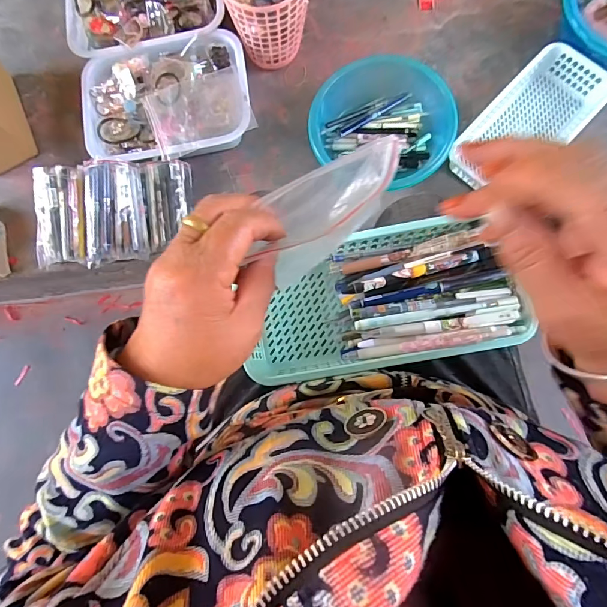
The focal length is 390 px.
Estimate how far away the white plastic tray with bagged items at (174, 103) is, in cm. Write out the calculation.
Edge pixels: (81, 95), (248, 94)
Physical size ≈ 28.9 cm
Size in the image = √((248 − 81)² + (95 − 94)²) = 167 px
Depth = focal length × physical size / size in the image = 390 × 28.9 / 167 = 67.5 cm
